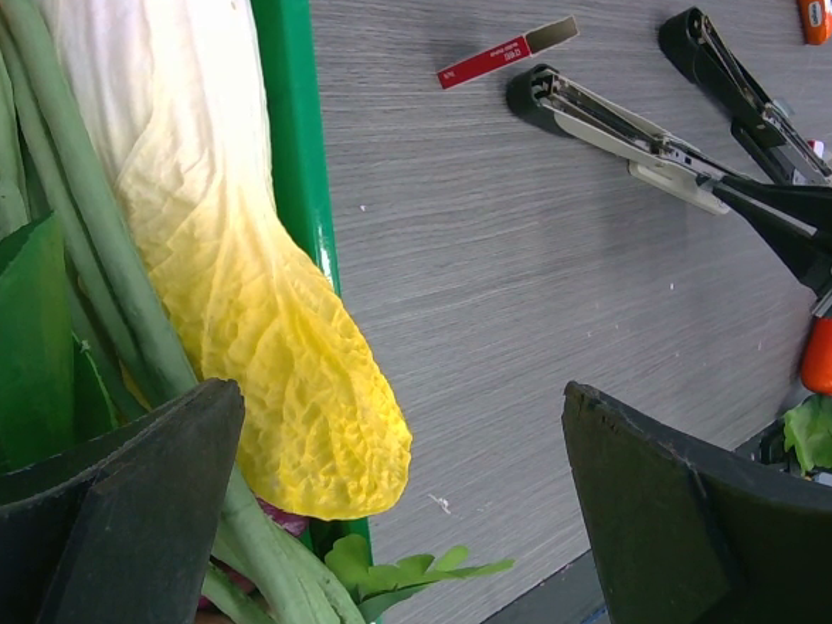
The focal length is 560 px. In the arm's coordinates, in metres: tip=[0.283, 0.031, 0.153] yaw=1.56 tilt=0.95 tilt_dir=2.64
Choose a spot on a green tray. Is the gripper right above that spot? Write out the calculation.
Green tray: pixel (279, 3)
Going straight down, the gripper lands at: (335, 373)
Offset right in the image ≈ -0.002 m
Offset up in the image ≈ 0.132 m
Image right, in the arm's axes = (cos(yaw), sin(yaw)) = (cos(1.56), sin(1.56)) = (0.011, 1.000)
Image up, in the arm's axes = (-sin(yaw), cos(yaw)) = (-1.000, 0.011)
Move = offset right * image right + offset up * image up = -0.002 * (0.011, 1.000) + 0.132 * (-1.000, 0.011) = (-0.132, -0.001) m
Goal = tip + move = (0.283, 0.031) + (-0.132, -0.001) = (0.151, 0.030) m
Length of the move = sqrt((-0.132)^2 + (-0.001)^2) = 0.132 m
Lined up (within 0.02 m)? 0.132 >= 0.02, so no
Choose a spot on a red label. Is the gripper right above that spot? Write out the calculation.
Red label: pixel (513, 51)
Going straight down, the gripper lands at: (335, 373)
Offset right in the image ≈ 0.117 m
Offset up in the image ≈ 0.142 m
Image right, in the arm's axes = (cos(yaw), sin(yaw)) = (cos(1.56), sin(1.56)) = (0.011, 1.000)
Image up, in the arm's axes = (-sin(yaw), cos(yaw)) = (-1.000, 0.011)
Move = offset right * image right + offset up * image up = 0.117 * (0.011, 1.000) + 0.142 * (-1.000, 0.011) = (-0.141, 0.119) m
Goal = tip + move = (0.283, 0.031) + (-0.141, 0.119) = (0.142, 0.150) m
Length of the move = sqrt((-0.141)^2 + 0.119^2) = 0.185 m
Lined up (within 0.02 m)? 0.185 >= 0.02, so no
